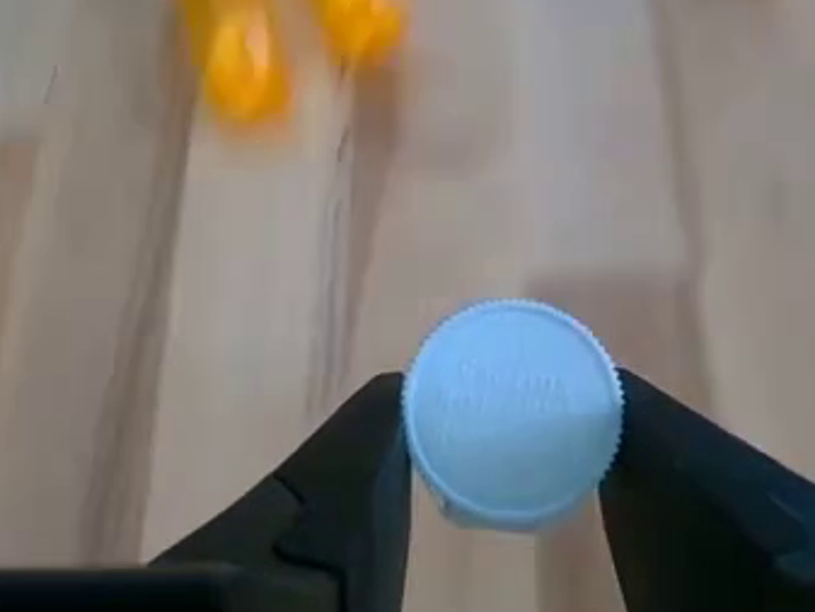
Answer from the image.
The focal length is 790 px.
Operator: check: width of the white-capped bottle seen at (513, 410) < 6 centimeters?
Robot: yes
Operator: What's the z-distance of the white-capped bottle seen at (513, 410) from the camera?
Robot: roughly 8.8 centimeters
